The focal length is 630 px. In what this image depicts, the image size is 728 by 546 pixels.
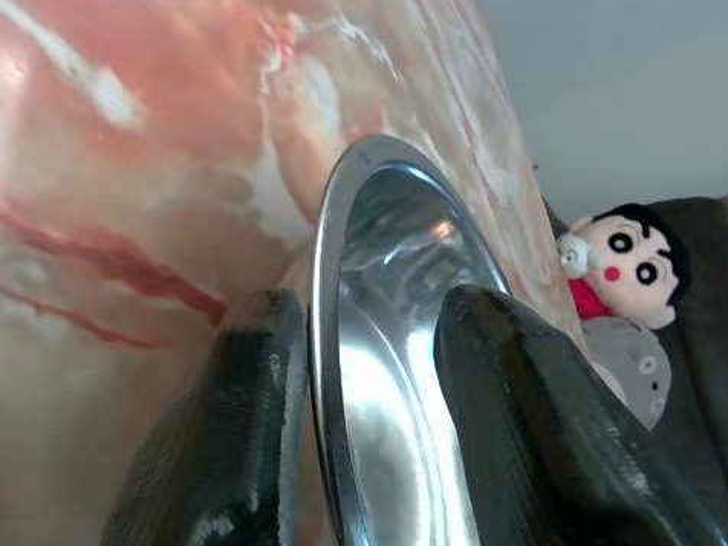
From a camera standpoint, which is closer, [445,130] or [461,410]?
[461,410]

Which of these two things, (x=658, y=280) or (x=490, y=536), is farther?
(x=658, y=280)

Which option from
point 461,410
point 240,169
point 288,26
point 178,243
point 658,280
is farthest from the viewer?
point 658,280

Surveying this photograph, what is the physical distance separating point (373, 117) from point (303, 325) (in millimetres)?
216

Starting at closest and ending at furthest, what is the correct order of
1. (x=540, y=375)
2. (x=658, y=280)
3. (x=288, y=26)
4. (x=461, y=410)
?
(x=540, y=375)
(x=461, y=410)
(x=288, y=26)
(x=658, y=280)

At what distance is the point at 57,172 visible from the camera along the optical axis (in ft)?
0.426

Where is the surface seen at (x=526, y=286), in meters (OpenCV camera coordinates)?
(0.108, 0.009, 0.421)

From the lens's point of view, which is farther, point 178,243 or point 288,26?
point 288,26

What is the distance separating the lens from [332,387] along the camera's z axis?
100 millimetres

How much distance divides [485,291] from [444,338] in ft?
0.035

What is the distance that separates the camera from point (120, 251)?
0.446 feet

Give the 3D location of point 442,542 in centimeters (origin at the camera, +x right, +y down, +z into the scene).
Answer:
(2.3, 8.0, 18.7)

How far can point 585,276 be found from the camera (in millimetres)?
1352

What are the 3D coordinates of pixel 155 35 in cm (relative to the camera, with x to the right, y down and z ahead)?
(-6.1, -7.0, 17.7)

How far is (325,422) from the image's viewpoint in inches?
3.75

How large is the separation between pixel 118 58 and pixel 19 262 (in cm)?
7.2

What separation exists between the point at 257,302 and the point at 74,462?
4.6cm

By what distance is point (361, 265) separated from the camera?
0.180 meters

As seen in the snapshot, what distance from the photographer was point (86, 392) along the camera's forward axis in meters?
0.116

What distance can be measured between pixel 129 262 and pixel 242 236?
0.143 ft

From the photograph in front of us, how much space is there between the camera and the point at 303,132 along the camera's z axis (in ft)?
0.757

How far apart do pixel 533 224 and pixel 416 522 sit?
1.212ft

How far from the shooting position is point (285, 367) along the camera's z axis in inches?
2.96
